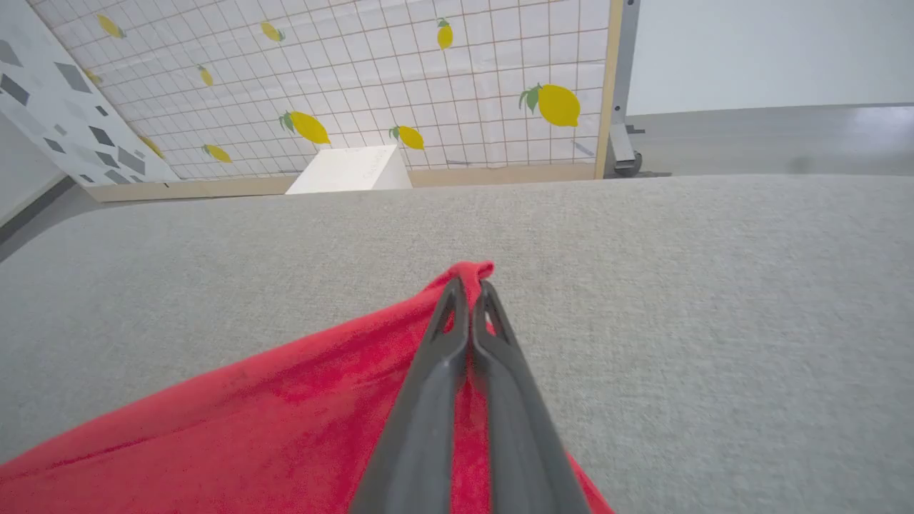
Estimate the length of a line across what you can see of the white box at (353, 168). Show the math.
Real size ≈ 24.7 cm
Edge pixels: (303, 171), (404, 166)
Size in the image = √((404 − 303)² + (171 − 166)²) = 101 px
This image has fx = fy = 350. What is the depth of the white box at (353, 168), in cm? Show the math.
Distance from the camera = focal length × real size ÷ size in the image = 350 × 24.7 ÷ 101 = 85.6 cm
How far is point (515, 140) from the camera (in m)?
0.780
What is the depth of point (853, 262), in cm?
19.6
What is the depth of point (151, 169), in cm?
111.5
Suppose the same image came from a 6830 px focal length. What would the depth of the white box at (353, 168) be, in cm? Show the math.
Distance from the camera = focal length × real size ÷ size in the image = 6830 × 24.7 ÷ 101 = 1670.3 cm
